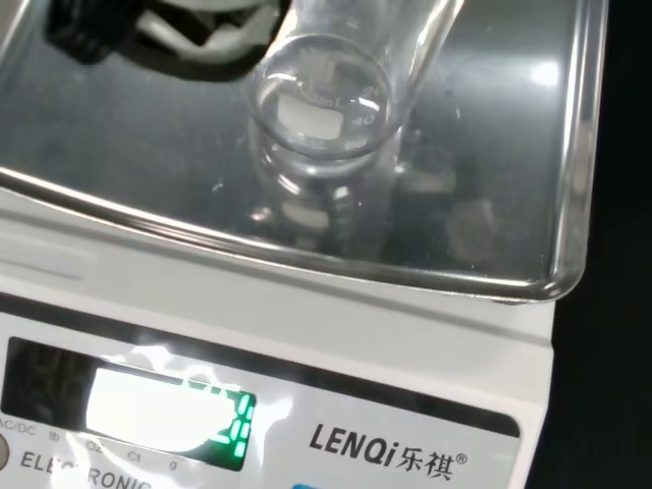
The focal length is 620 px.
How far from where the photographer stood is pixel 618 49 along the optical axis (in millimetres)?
277

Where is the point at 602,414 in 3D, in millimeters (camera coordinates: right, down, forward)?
(100, 62, 230)

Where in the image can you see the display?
(203,419)

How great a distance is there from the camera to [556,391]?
0.23m

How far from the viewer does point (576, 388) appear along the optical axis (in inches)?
9.14

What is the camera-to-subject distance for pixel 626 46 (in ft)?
0.91

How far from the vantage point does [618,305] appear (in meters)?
0.24

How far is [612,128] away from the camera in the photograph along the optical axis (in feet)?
0.87

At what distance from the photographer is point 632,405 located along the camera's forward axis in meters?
0.23

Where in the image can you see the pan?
[489,154]

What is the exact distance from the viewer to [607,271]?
0.25 meters

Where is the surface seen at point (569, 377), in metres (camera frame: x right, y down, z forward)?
(0.090, 0.049, 0.233)

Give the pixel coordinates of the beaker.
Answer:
[326,102]
